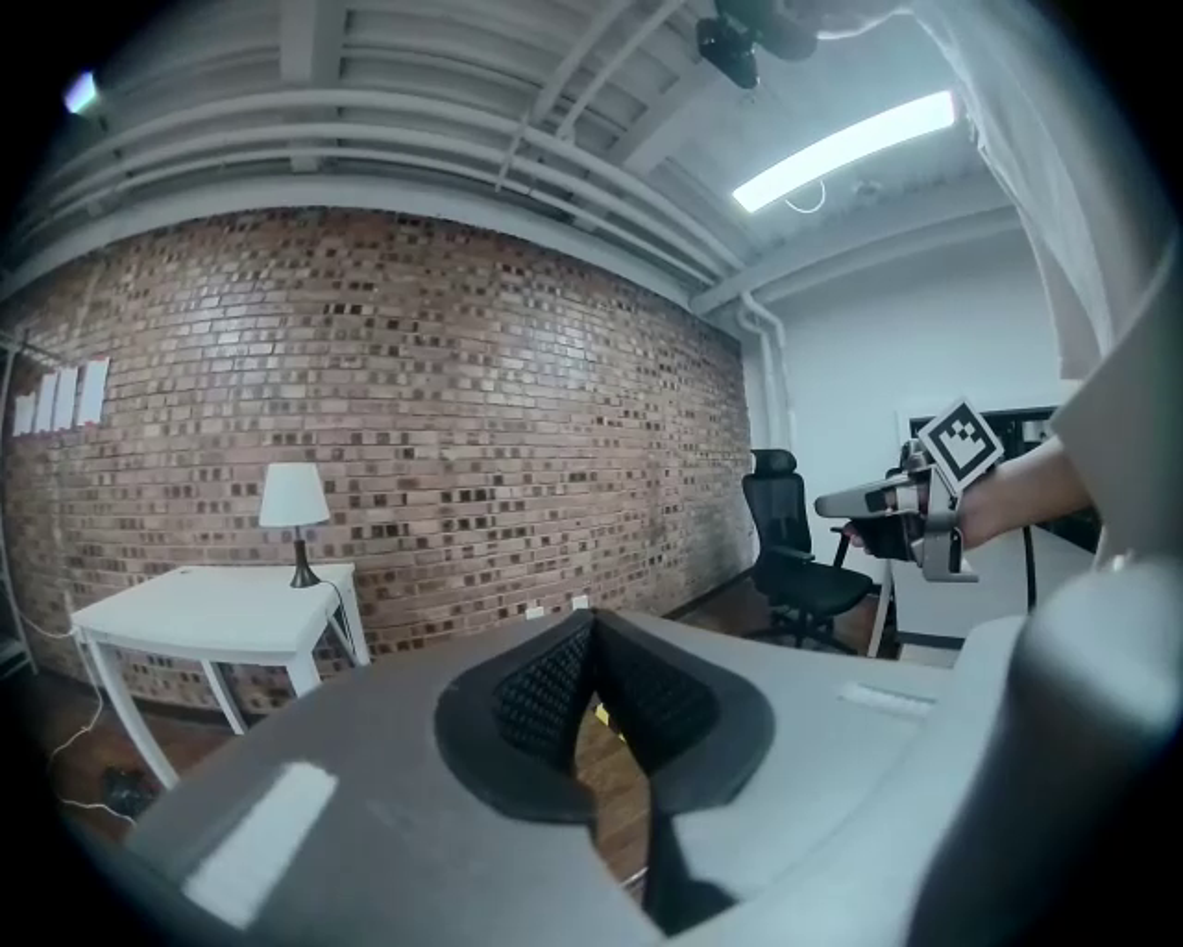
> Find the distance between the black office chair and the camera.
41.3 inches
